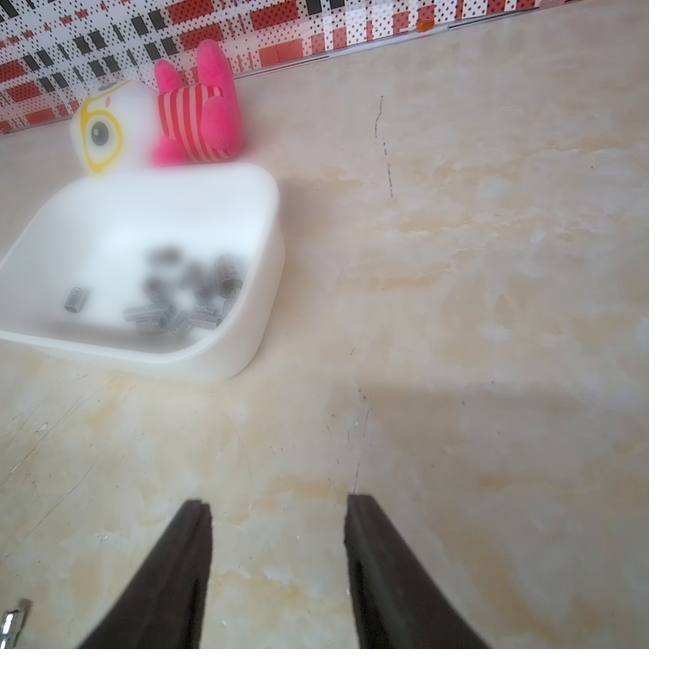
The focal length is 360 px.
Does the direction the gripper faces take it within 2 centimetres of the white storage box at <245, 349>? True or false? false
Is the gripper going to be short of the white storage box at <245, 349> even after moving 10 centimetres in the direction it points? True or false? true
